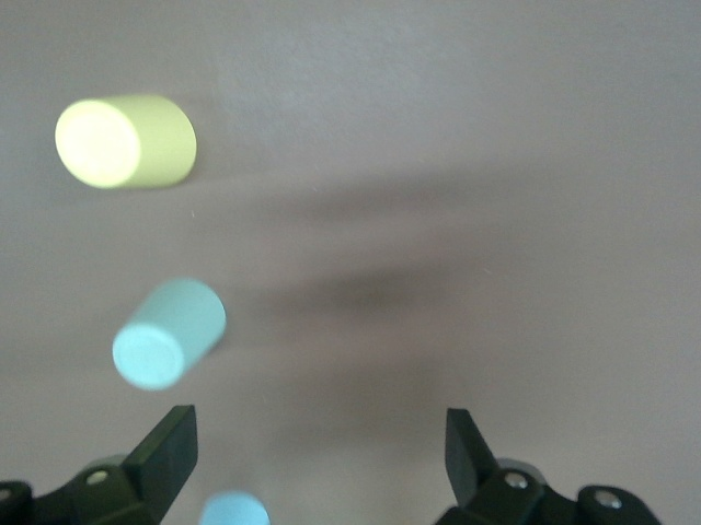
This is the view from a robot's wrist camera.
### Gripper-frame vertical error to the yellow cup?
a) up 127 mm
b) down 127 mm
a)

### Along the approach vector, what's the offset from the TCP to the yellow cup?
a) 186 mm
b) 131 mm
b)

### Give the horizontal offset in the image from the fingertips to the yellow cup.
a) left 136 mm
b) right 136 mm
a)

